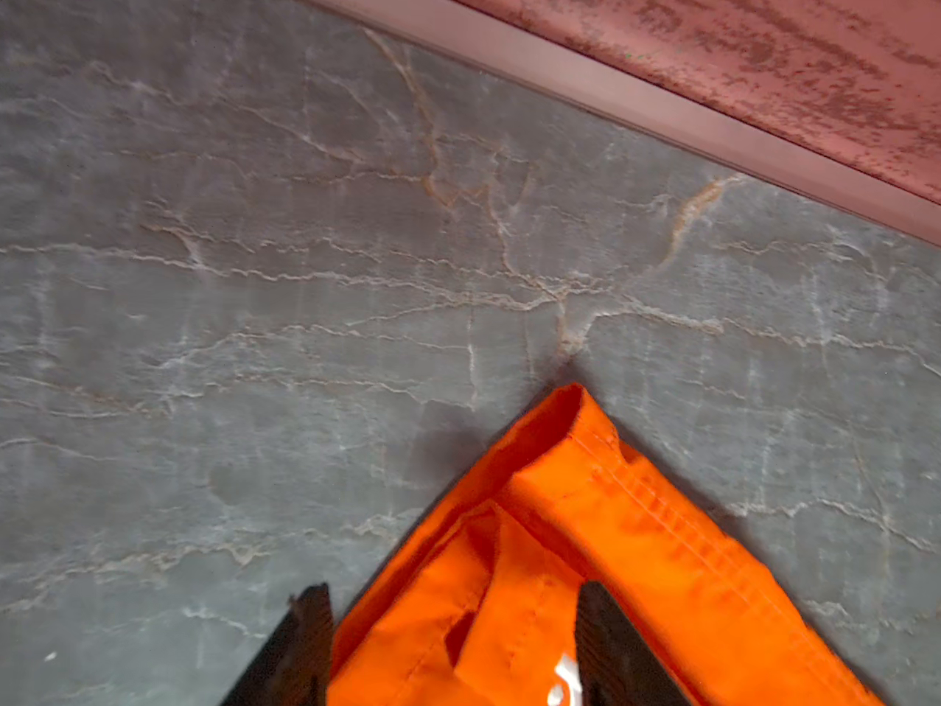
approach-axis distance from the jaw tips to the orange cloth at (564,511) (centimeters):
6.9
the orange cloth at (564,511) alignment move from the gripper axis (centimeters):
right: 4.1, down: 4.5
